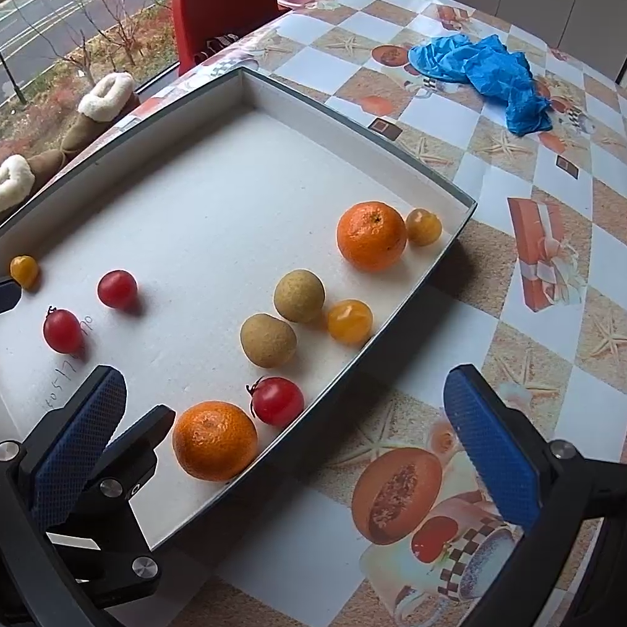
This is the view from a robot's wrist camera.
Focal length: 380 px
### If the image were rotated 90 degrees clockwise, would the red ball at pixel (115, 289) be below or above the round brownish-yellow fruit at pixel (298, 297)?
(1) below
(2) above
(2)

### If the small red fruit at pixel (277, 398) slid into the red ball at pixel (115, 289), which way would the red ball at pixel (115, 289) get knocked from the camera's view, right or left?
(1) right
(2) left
(2)

